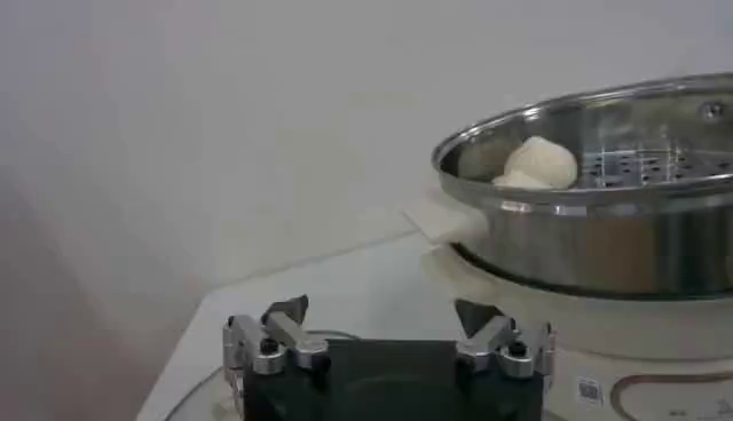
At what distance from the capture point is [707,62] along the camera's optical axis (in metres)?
0.65

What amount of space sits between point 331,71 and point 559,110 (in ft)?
1.14

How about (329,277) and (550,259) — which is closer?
(550,259)

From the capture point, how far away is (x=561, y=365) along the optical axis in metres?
0.27

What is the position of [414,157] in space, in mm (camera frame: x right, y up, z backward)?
(89, 95, -670)

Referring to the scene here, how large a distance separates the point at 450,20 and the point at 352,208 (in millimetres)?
353

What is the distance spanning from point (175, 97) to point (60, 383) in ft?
2.28

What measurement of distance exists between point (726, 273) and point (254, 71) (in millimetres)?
603

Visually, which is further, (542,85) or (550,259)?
(542,85)

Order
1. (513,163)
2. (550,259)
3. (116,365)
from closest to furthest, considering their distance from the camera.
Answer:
(550,259)
(513,163)
(116,365)

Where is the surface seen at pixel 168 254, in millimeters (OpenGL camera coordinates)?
(-370, -83, -714)

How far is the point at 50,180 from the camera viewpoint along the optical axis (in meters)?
0.65

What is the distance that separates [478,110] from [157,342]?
2.577 feet

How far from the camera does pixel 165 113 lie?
0.62 metres

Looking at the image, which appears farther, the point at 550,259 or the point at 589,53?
the point at 589,53

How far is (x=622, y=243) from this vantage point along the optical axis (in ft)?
0.68

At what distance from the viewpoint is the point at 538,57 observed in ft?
2.04

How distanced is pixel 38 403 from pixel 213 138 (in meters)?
0.74

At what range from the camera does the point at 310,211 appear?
69.7 centimetres

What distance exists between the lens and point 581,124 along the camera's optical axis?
42.9 cm

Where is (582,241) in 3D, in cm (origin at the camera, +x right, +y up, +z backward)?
(12.6, -1.8, -21.7)

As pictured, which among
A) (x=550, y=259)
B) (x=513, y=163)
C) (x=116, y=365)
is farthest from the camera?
(x=116, y=365)

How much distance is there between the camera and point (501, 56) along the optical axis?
2.019ft
